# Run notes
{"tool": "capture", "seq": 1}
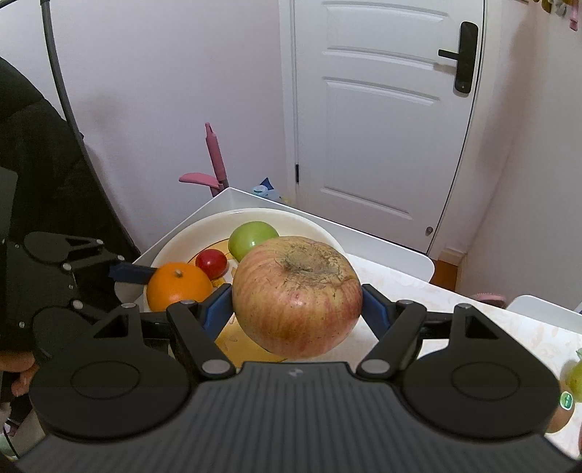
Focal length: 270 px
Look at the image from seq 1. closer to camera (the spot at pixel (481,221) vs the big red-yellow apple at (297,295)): big red-yellow apple at (297,295)
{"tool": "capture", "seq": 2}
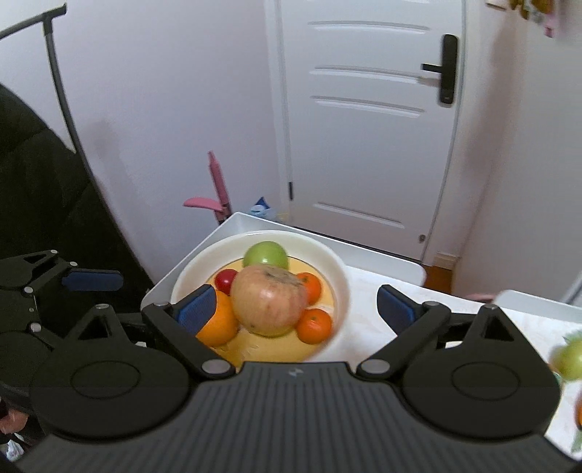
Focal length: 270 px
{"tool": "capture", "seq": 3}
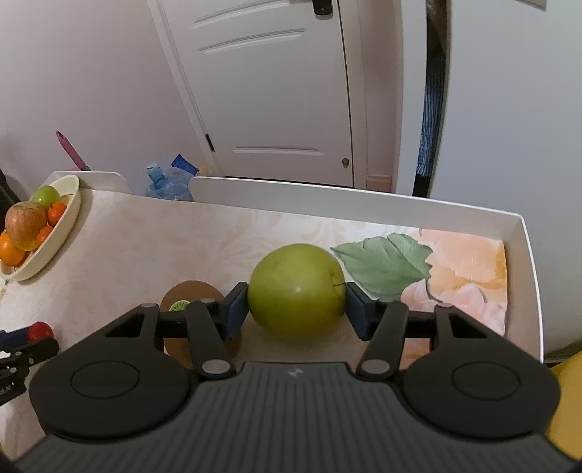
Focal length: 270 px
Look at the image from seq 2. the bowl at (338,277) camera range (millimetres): 308
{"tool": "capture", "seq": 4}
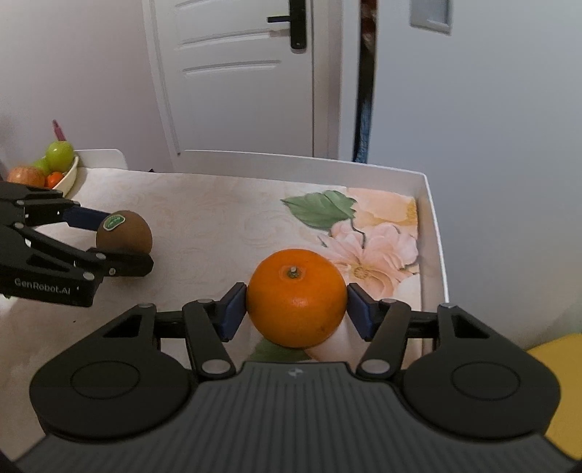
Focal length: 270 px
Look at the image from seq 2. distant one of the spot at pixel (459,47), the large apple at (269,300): spot at pixel (459,47)
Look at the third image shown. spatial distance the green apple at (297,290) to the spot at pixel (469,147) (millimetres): 195
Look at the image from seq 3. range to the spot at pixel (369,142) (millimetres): 1106
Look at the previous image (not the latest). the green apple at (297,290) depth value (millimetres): 113
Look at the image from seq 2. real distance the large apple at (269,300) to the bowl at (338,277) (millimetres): 110
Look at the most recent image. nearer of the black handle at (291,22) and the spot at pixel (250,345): spot at pixel (250,345)
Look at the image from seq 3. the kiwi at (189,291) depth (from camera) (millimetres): 154
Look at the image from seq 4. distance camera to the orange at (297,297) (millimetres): 116
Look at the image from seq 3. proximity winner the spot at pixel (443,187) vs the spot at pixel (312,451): spot at pixel (312,451)
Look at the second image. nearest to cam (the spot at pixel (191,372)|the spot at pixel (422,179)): spot at pixel (191,372)
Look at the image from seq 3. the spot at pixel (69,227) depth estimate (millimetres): 266
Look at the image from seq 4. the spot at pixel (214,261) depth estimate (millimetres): 214
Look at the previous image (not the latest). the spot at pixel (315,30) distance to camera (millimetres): 795
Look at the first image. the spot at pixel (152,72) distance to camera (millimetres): 593
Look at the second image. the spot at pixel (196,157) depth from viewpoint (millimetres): 890
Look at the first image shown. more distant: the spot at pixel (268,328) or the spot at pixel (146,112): spot at pixel (146,112)
